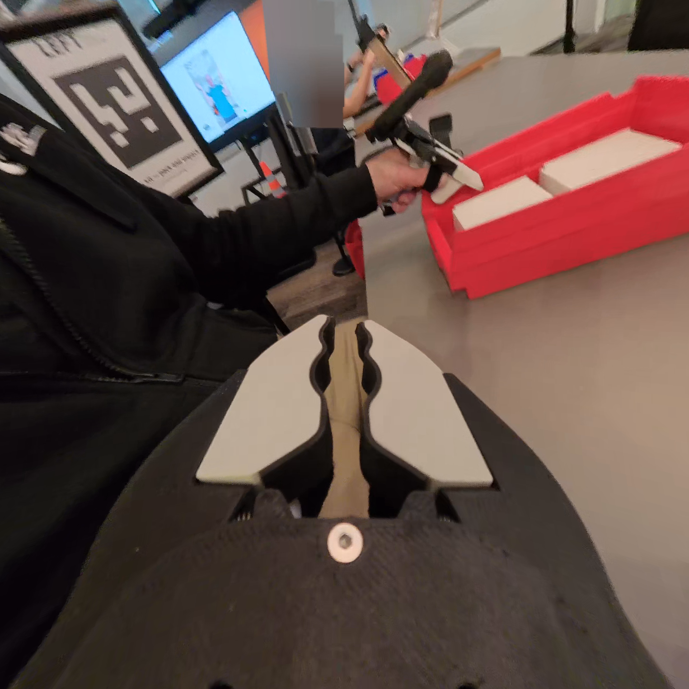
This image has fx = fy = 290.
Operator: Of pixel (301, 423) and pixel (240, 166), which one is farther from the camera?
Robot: pixel (240, 166)
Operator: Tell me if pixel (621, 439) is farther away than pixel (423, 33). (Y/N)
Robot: N
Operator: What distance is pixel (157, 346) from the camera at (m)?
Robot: 0.241
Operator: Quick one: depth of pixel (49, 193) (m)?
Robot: 0.231
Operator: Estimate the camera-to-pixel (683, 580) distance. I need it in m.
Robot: 0.160
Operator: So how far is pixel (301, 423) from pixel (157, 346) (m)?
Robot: 0.221
